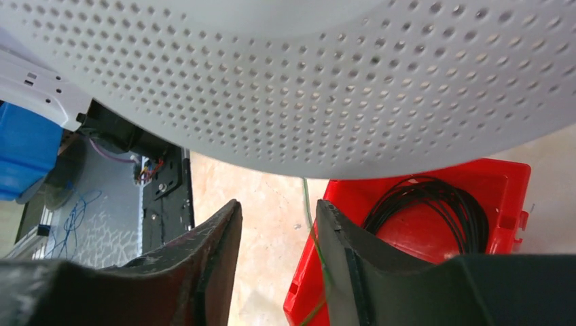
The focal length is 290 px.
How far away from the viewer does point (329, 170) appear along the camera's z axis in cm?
10.7

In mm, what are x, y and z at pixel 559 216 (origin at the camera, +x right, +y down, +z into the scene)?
(191, 36, 204)

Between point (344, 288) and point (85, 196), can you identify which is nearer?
point (344, 288)

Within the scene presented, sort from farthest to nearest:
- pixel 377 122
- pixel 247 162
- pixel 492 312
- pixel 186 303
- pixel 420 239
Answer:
pixel 420 239 > pixel 247 162 > pixel 377 122 > pixel 186 303 > pixel 492 312

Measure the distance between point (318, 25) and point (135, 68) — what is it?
0.193 feet

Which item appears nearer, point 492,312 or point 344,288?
point 492,312

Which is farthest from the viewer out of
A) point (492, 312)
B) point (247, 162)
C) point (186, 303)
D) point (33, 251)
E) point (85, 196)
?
point (33, 251)

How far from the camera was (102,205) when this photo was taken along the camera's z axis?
2.002ft

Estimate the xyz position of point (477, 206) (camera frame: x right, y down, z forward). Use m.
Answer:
(0.121, 0.027, 0.186)

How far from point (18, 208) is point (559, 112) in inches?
189.23

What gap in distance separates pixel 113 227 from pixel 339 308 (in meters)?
0.582

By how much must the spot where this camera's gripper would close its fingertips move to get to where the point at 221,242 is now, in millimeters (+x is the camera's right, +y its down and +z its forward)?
(-19, 6, -49)

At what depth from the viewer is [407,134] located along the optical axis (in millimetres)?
87

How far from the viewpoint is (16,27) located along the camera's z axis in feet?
0.293

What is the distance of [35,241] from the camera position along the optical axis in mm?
722

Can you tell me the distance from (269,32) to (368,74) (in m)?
0.028

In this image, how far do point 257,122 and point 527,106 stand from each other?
0.074 m

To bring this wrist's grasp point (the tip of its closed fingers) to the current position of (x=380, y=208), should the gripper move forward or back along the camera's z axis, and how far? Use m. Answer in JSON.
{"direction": "forward", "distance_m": 0.115}

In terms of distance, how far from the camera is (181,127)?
0.106m

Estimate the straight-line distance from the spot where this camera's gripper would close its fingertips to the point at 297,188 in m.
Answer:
0.195

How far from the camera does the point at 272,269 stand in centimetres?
32.7

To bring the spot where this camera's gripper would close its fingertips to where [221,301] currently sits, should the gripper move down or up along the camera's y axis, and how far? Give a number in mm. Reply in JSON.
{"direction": "down", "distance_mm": 26}

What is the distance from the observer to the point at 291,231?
0.328m

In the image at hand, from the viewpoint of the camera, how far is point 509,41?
6.3 cm

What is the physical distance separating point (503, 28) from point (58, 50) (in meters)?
0.122

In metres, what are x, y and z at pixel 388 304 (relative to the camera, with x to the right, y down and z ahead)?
(0.018, 0.025, 0.052)
